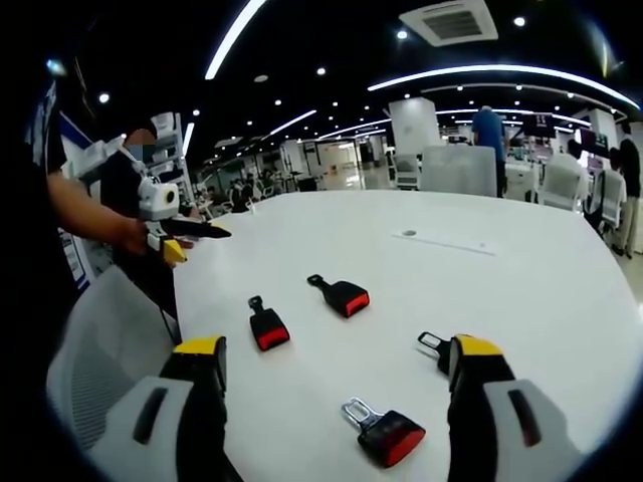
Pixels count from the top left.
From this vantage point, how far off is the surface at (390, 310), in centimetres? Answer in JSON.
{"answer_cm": 31.1}
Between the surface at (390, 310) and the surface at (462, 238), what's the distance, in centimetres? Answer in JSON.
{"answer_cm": 33.2}
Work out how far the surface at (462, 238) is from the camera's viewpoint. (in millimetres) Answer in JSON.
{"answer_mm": 481}
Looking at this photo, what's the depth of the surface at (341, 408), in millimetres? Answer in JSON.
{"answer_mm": 178}
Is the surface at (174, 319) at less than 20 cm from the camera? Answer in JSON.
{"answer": false}
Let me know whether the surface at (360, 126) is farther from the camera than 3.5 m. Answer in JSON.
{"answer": true}
